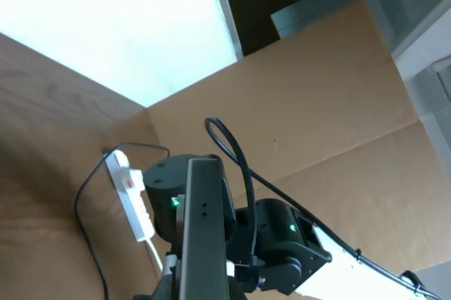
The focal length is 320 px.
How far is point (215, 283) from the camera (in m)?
0.08
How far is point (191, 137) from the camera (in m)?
1.09
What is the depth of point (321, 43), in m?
0.96
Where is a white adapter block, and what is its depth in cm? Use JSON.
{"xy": [125, 176], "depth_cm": 69.2}
